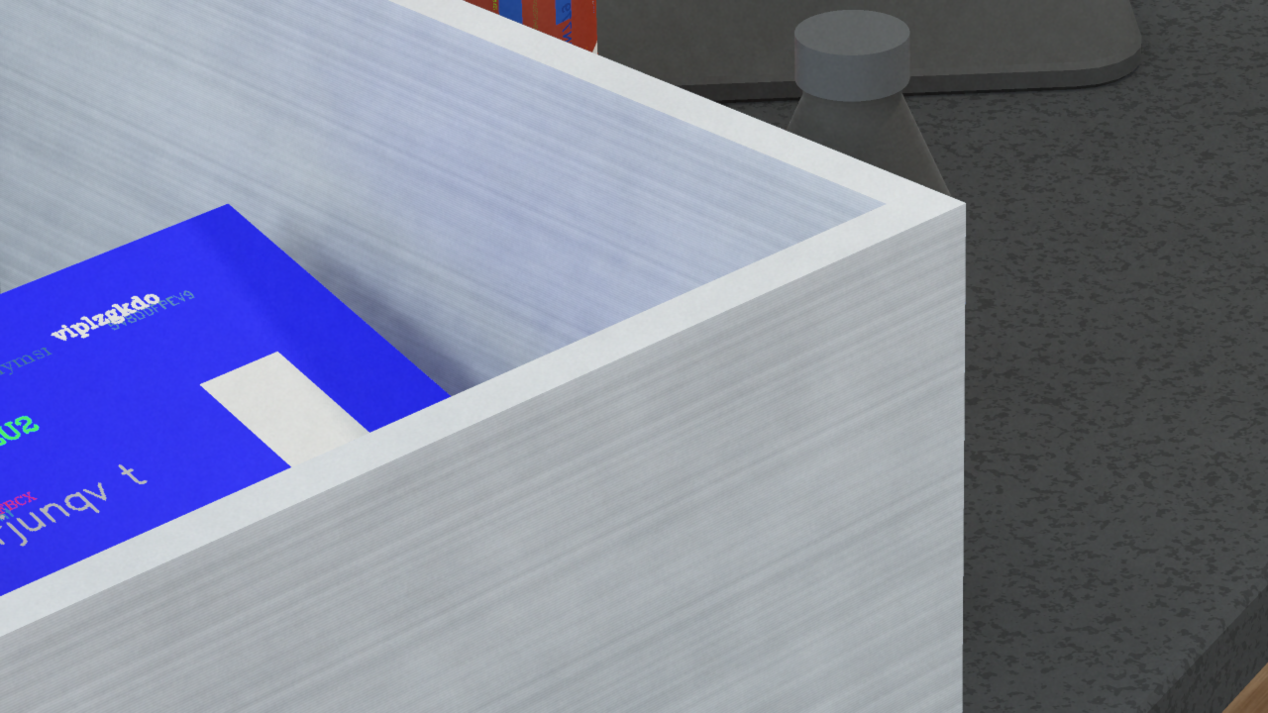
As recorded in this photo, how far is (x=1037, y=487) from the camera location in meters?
1.45

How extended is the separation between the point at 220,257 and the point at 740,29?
0.40 metres

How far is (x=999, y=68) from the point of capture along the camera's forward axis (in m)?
1.69

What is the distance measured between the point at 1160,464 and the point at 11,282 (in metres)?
0.35

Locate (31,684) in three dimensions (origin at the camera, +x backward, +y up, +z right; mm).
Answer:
(-1057, -69, -126)

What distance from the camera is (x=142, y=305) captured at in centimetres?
133.8

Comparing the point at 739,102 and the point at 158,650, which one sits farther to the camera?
the point at 739,102

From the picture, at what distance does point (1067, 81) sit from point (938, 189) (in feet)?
1.23

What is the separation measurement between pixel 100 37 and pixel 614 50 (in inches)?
11.83

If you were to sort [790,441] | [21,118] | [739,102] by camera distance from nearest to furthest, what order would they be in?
[790,441]
[21,118]
[739,102]

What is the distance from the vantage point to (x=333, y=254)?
1401 mm

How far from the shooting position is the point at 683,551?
1.19m

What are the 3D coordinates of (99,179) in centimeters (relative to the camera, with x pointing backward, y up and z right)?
(-147.6, 5.2, -15.6)

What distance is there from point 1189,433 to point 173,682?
0.47 meters

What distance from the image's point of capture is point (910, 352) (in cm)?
122.7

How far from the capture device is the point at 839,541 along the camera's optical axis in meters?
1.23

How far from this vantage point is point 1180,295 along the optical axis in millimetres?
1559

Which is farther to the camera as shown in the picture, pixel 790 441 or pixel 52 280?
pixel 52 280

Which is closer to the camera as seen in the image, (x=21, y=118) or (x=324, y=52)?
(x=324, y=52)

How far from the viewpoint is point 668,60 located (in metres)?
1.70

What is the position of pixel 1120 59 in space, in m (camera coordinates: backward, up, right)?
(-1.700, 0.100, 0.163)

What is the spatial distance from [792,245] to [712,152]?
3.2cm

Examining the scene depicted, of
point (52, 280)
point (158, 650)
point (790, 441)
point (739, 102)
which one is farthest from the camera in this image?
point (739, 102)
